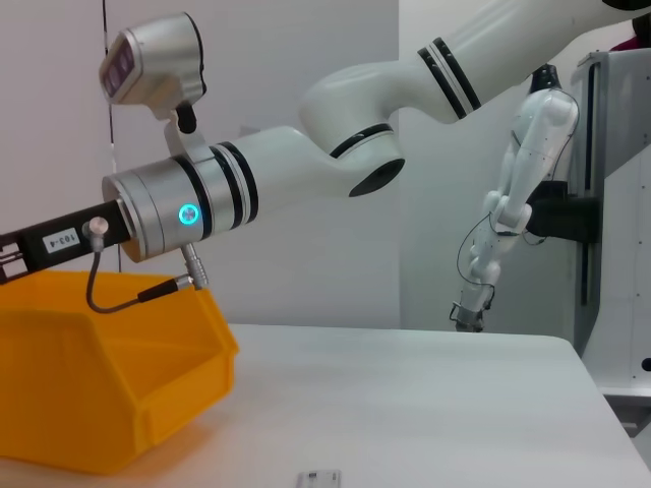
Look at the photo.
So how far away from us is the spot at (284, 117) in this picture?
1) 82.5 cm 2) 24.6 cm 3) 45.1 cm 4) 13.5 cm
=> 1) 82.5 cm
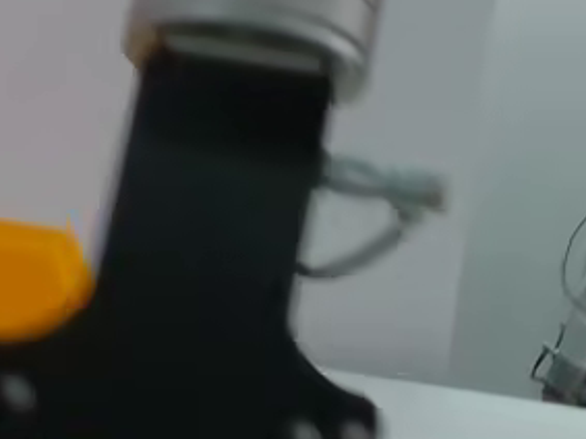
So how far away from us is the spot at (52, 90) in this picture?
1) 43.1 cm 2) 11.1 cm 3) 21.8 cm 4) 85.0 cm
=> 4) 85.0 cm
